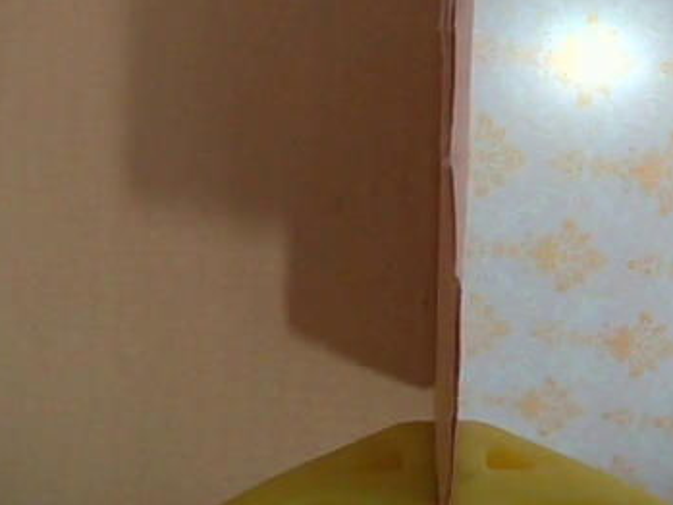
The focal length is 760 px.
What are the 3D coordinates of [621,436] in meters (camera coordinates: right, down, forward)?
(0.226, 0.147, 0.587)

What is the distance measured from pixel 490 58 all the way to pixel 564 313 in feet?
0.655

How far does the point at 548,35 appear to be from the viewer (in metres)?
0.437

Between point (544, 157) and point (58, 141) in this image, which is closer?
point (58, 141)

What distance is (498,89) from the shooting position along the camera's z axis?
465 millimetres

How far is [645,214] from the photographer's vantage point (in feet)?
1.575

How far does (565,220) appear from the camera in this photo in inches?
19.71

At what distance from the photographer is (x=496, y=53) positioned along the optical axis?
17.78 inches

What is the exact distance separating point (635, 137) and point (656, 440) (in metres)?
0.261

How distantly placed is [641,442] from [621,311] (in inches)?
5.04

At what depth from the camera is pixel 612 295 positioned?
20.51 inches

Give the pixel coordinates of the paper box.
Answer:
(116,105)

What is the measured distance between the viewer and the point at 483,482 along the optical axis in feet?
0.249

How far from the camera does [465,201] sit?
0.514 meters

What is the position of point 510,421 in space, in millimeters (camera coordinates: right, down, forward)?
(141, 136, 610)

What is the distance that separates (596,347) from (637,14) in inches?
9.90
